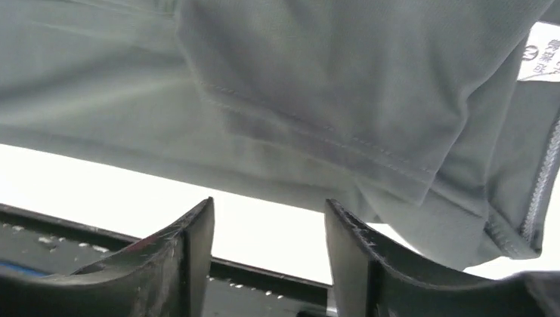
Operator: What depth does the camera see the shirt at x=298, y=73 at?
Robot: About 17.6 cm from the camera.
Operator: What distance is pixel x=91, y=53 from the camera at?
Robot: Close to 19.9 cm.
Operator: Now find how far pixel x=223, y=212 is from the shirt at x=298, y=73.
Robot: Roughly 11.7 cm.
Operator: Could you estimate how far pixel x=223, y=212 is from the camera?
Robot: Roughly 23.8 cm from the viewpoint.
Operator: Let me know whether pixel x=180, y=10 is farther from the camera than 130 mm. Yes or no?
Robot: Yes.
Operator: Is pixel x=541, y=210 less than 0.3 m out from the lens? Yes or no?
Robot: Yes.
